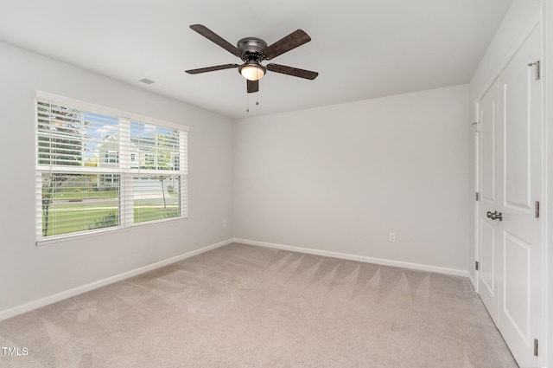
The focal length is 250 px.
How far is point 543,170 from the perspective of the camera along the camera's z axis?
1.35m

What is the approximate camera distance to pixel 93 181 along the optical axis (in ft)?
9.57

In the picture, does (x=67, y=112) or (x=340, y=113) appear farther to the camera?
(x=340, y=113)

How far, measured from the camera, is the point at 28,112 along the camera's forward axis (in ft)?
7.84

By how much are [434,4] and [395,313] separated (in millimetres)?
2556

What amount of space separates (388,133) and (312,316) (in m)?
2.74

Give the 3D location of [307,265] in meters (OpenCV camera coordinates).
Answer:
(0.46, 1.21, 3.66)

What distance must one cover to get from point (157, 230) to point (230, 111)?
7.66ft

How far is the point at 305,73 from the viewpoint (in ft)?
7.03

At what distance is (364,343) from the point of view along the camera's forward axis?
6.24ft

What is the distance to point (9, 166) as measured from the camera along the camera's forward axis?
2.26 meters

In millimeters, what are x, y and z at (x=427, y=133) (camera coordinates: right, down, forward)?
(2088, -694, 3408)

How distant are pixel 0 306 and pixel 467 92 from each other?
5530 millimetres

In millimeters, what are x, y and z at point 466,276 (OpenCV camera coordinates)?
(2434, 1186, 3158)

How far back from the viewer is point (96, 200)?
9.67 feet

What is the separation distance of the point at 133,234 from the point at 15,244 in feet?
3.69

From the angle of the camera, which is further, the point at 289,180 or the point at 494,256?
the point at 289,180

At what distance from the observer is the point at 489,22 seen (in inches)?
76.7

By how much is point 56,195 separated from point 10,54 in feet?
4.44

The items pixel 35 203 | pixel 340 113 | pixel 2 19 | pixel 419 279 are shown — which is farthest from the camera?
pixel 340 113

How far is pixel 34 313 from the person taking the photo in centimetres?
231

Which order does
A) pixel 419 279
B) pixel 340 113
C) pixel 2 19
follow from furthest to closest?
pixel 340 113 → pixel 419 279 → pixel 2 19

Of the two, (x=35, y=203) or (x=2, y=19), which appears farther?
(x=35, y=203)
